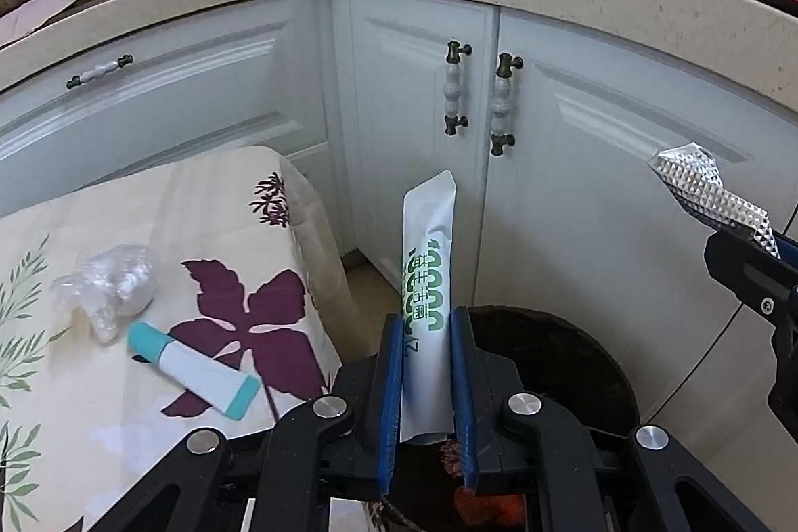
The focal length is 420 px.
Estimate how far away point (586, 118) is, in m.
0.370
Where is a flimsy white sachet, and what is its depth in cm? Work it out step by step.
Position in the image: (426, 302)
Edges: (402, 305), (450, 305)
Size in the image = 450 − 402 = 48 px
Actual size ≈ 1.4 cm
Depth = focal length × actual size / size in the image = 420 × 1.4 / 48 = 12.2 cm
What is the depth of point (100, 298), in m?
0.181
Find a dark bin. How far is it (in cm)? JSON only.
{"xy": [582, 365], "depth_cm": 41.4}
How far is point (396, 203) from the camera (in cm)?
75.7
